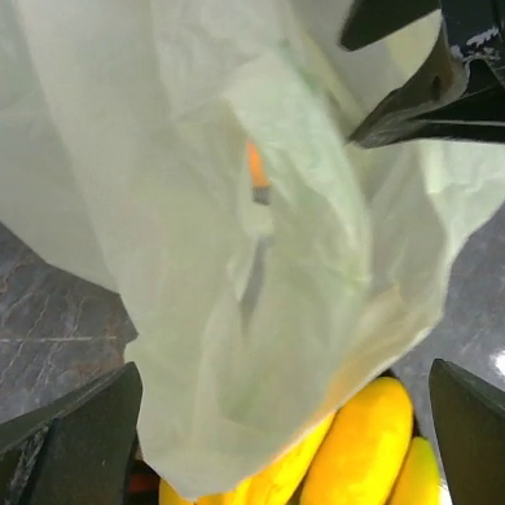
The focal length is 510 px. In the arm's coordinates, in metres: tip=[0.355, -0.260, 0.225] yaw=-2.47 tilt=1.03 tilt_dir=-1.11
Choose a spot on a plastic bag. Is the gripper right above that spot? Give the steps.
Plastic bag: pixel (96, 121)
Going straight down, the gripper lands at: (282, 374)
Offset right in the picture ≈ -0.056 m
Offset up in the picture ≈ 0.101 m
Picture right, in the arm's axes = (cos(yaw), sin(yaw)) = (cos(-2.47), sin(-2.47)) = (-0.783, -0.622)
Picture up, in the arm's axes = (-sin(yaw), cos(yaw)) = (0.622, -0.783)
Move = offset right × picture right + offset up × picture up = -0.056 × (-0.783, -0.622) + 0.101 × (0.622, -0.783) = (0.107, -0.044) m
Goal = tip + move = (0.355, -0.260) + (0.107, -0.044) = (0.462, -0.304) m
Distance to move = √(0.107² + (-0.044)²) = 0.116 m
Lined up (within 0.02 m)? 0.116 ≥ 0.02, so no
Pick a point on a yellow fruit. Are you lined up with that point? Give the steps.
Yellow fruit: pixel (355, 465)
Going straight down, the gripper lands at: (282, 374)
Offset right in the picture ≈ 0.104 m
Offset up in the picture ≈ -0.059 m
Picture right, in the arm's axes = (cos(yaw), sin(yaw)) = (cos(-2.47), sin(-2.47)) = (-0.783, -0.622)
Picture up, in the arm's axes = (-sin(yaw), cos(yaw)) = (0.622, -0.783)
Move = offset right × picture right + offset up × picture up = 0.104 × (-0.783, -0.622) + (-0.059) × (0.622, -0.783) = (-0.118, -0.018) m
Goal = tip + move = (0.355, -0.260) + (-0.118, -0.018) = (0.237, -0.278) m
Distance to move = √((-0.118)² + (-0.018)²) = 0.119 m
Lined up (within 0.02 m)? 0.119 ≥ 0.02, so no
